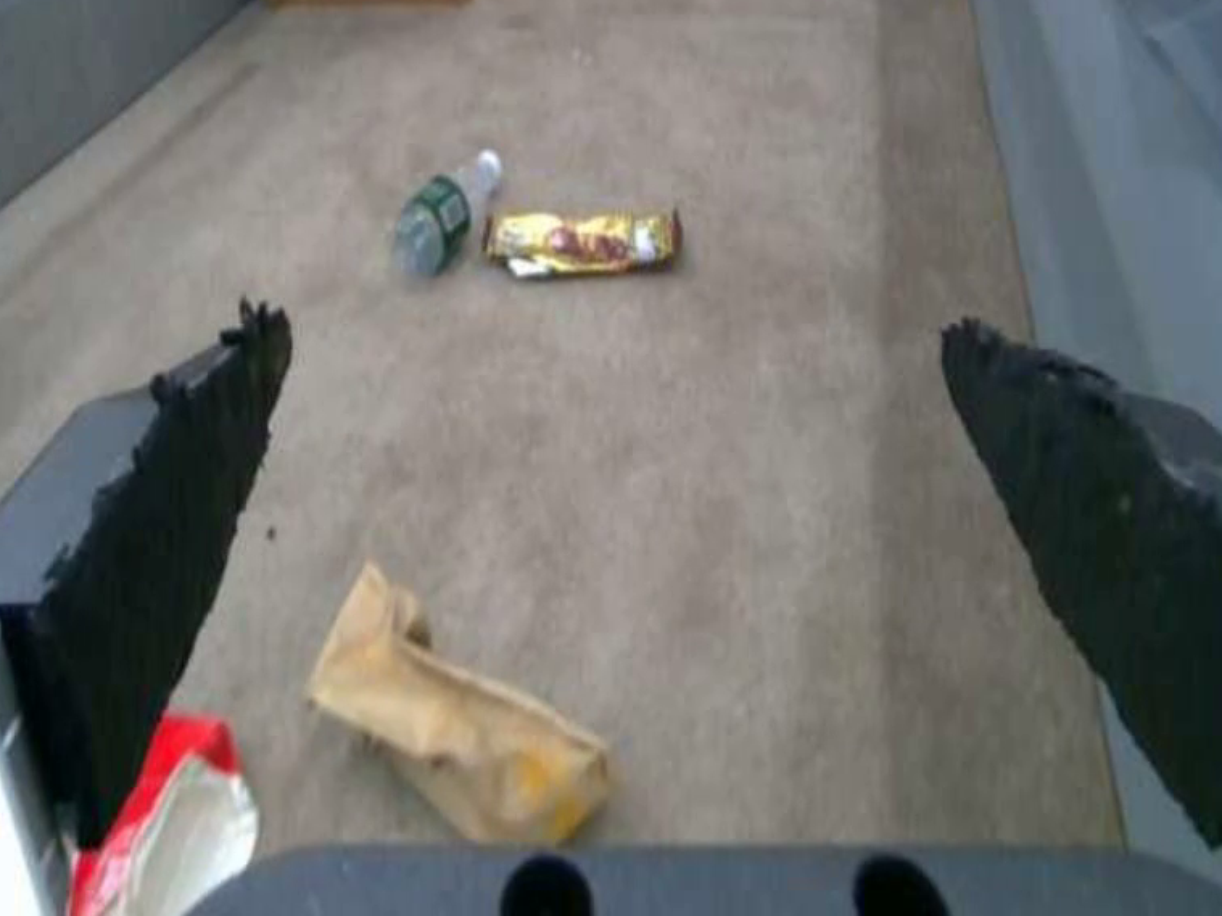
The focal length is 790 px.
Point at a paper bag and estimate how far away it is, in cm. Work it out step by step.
Location: (461, 726)
Edges: (328, 631), (581, 825)
Apparent size = sqrt((581 - 328)^2 + (825 - 631)^2) = 319 px
Actual size ≈ 17.5 cm
Distance = focal length * actual size / apparent size = 790 * 17.5 / 319 = 43.3 cm
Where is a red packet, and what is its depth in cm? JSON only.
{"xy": [171, 821], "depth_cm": 42.3}
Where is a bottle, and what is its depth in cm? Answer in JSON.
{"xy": [441, 216], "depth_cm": 81.7}
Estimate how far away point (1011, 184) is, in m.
0.770
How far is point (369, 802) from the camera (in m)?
0.482
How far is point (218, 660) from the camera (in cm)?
55.9
